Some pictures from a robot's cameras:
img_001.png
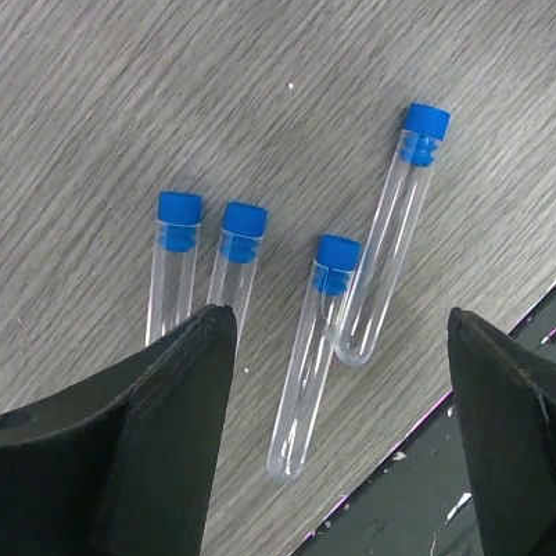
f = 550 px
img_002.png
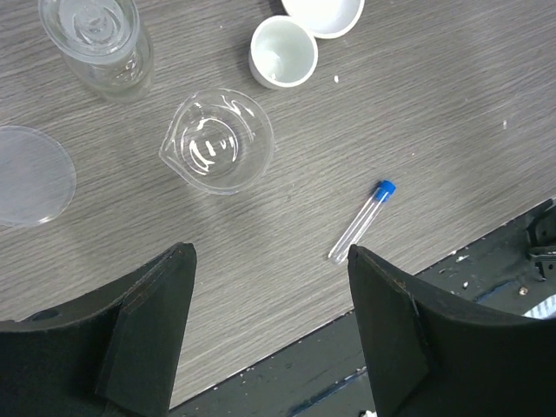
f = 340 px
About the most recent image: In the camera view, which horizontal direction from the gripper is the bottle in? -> Left.
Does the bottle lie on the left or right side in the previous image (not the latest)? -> Right.
